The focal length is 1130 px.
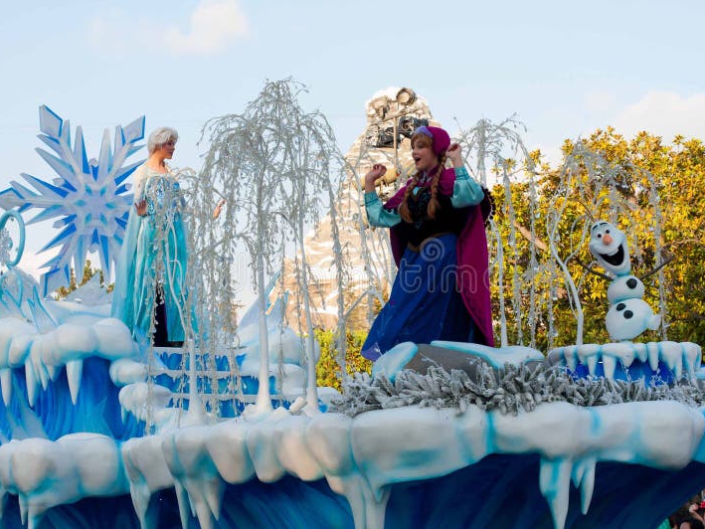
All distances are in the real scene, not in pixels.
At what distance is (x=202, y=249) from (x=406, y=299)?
1.82m

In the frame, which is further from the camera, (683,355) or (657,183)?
(657,183)

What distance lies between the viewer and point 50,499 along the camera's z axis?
8.78 meters

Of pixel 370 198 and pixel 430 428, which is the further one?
pixel 370 198

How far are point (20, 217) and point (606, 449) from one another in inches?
295

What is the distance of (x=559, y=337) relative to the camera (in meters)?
17.7

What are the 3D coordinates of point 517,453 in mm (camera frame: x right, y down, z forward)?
(870, 998, 5933)

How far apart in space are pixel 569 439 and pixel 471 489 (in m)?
1.03

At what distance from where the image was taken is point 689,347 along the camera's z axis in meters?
9.30

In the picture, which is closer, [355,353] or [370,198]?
[370,198]

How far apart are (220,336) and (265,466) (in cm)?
349

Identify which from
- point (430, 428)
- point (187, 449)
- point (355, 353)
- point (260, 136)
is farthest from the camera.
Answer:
point (355, 353)

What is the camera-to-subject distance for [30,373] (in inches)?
408

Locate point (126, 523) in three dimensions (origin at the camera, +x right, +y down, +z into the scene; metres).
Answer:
(-1.84, 2.11, 9.23)

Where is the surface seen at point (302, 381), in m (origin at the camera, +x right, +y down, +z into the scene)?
(-0.46, 1.09, 10.56)

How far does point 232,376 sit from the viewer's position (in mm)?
9329

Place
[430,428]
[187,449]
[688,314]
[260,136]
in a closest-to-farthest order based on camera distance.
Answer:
[430,428], [187,449], [260,136], [688,314]

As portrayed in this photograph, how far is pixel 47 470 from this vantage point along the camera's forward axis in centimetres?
872

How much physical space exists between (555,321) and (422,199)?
11015 millimetres

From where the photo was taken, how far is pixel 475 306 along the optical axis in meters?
7.29

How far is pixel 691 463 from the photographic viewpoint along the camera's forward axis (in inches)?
266

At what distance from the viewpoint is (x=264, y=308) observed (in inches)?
310

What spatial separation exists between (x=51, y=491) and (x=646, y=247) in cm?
1128
